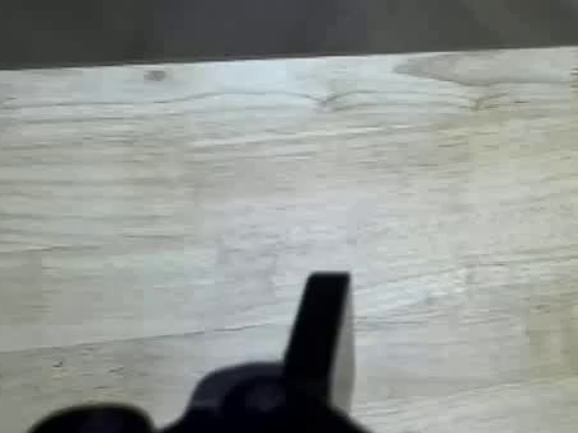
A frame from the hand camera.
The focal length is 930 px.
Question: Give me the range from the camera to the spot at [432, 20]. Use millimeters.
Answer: The camera is 1160 mm from the spot at [432, 20].

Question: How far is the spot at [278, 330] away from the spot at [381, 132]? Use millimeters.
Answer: roughly 119 mm

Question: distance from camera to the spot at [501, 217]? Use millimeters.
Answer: Roughly 499 mm.

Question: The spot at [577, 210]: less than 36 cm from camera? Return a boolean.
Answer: false

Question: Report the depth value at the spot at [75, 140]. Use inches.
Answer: About 18.5 in from the camera.

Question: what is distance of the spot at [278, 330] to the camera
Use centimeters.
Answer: Looks like 50.2 cm.

